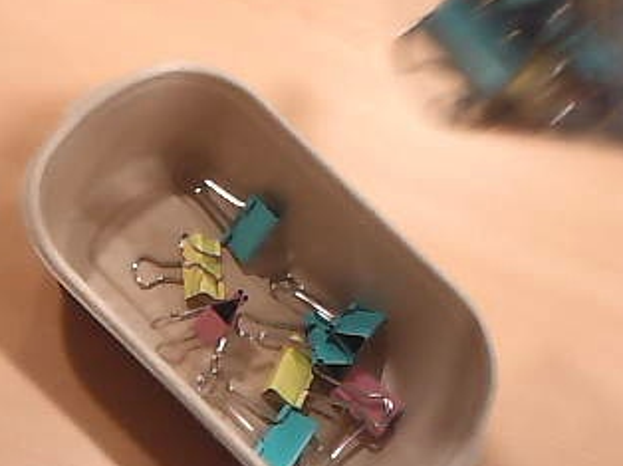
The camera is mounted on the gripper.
How far is the point at (326, 457) from where the picture was taken? I need it in millimetres. Number only.

363

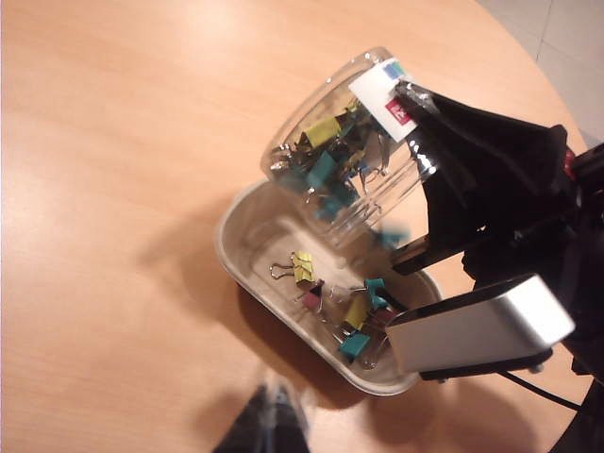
How far is the point at (469, 297) from where the picture was taken? I need it in millimetres. Number only.

162

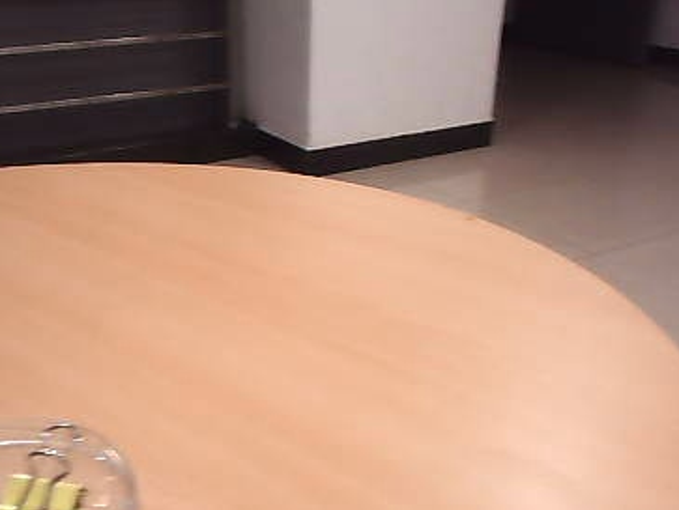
How far is the point at (524, 438) from where the picture was taken? I need it in millimetres. Number only.

418

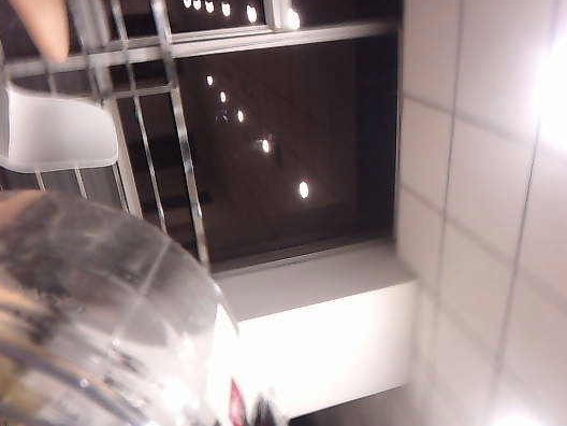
How far is the point at (253, 51) from where the picture was taken? I need it in millimetres. Number only.

2959

